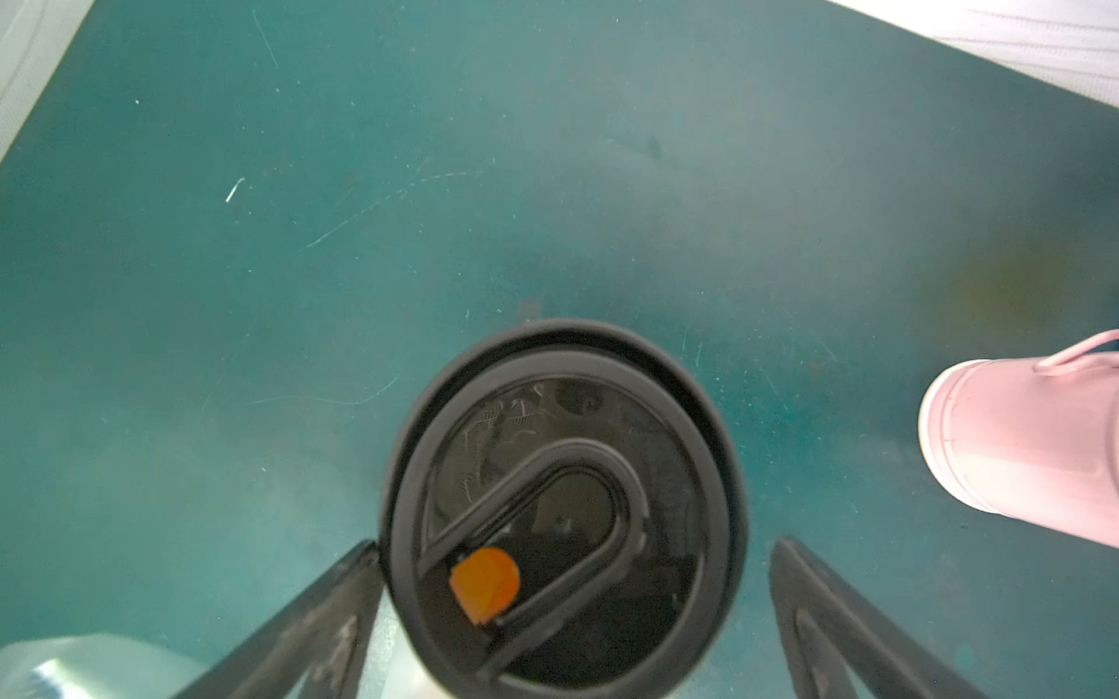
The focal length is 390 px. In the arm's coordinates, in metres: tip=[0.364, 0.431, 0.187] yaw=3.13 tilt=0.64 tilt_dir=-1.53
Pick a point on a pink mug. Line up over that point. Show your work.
Pink mug: pixel (1030, 448)
Spot straight below the gripper: (578, 471)
Offset right in the picture ≈ 0.237 m
Offset up in the picture ≈ 0.020 m
Picture right, in the arm's axes = (cos(yaw), sin(yaw)) = (cos(3.13), sin(3.13)) = (-1.000, 0.012)
Picture up, in the arm's axes = (-sin(yaw), cos(yaw)) = (-0.012, -1.000)
Move = offset right * picture right + offset up * picture up = 0.237 * (-1.000, 0.012) + 0.020 * (-0.012, -1.000) = (-0.237, -0.017) m
Goal = tip + move = (0.364, 0.431) + (-0.237, -0.017) = (0.127, 0.414) m
Length of the move = sqrt((-0.237)^2 + (-0.017)^2) = 0.238 m
Lined up before the move (within 0.02 m)? 0.238 >= 0.02, so no
